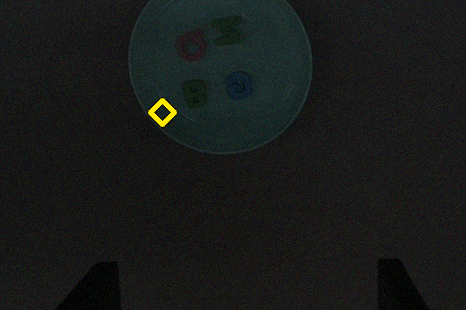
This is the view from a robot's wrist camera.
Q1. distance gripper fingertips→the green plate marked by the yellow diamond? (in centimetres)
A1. ~35.4 centimeters.

